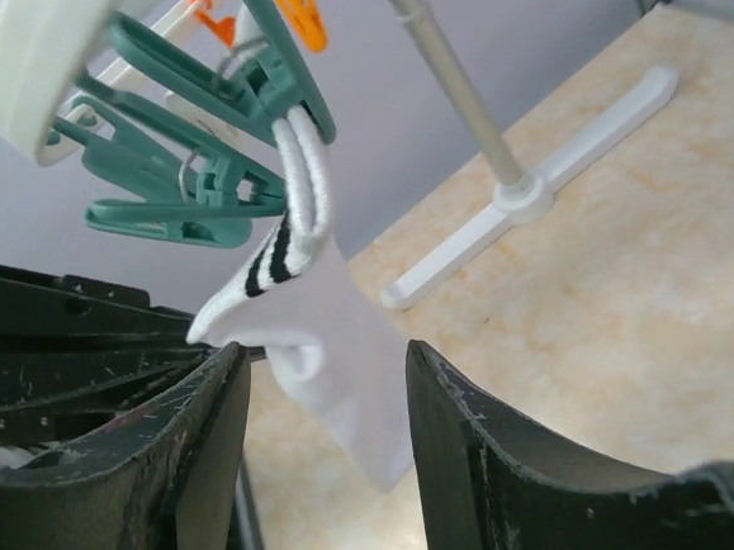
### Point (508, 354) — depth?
51.3 cm.

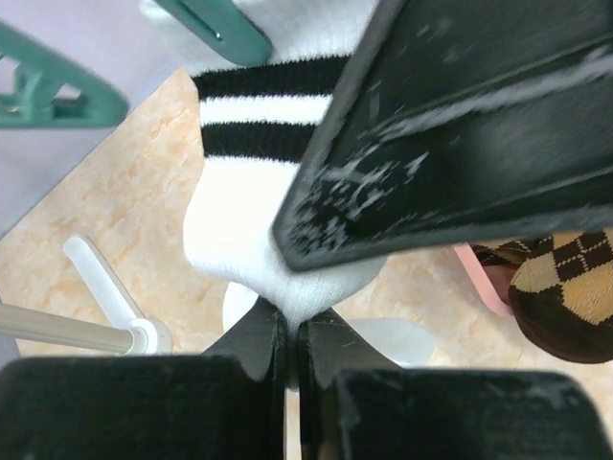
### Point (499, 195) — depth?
7.4 cm.

